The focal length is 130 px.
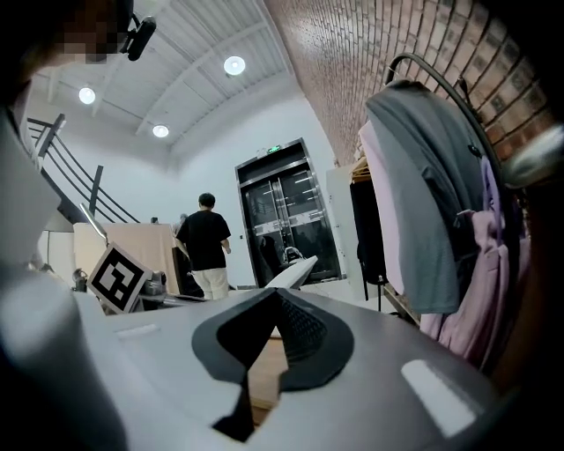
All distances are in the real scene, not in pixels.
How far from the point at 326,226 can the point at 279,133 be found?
2.598 meters

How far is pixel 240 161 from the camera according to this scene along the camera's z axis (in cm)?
335.5

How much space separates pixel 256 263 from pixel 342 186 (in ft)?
8.364

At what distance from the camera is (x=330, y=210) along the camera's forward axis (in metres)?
2.614

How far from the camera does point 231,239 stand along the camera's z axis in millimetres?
3330

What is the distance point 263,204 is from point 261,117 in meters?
2.587

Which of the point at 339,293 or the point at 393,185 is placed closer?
the point at 393,185

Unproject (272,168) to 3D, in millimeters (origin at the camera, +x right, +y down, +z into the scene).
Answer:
(-146, -1348, 3222)

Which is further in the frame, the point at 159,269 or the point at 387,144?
the point at 159,269

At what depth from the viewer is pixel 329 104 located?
158.4 cm

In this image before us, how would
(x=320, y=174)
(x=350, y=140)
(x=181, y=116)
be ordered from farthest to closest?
1. (x=181, y=116)
2. (x=320, y=174)
3. (x=350, y=140)

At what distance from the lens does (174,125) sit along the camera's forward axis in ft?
11.527

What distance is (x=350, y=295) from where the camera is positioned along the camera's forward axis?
1.717 metres

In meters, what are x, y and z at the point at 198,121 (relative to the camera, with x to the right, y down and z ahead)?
(-3.114, -3.916, 4.021)

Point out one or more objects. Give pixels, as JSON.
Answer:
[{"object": "slipper", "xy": [295, 272]}]

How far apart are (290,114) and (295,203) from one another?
2498 millimetres

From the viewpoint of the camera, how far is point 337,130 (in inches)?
71.51

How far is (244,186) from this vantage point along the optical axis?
333.8 cm
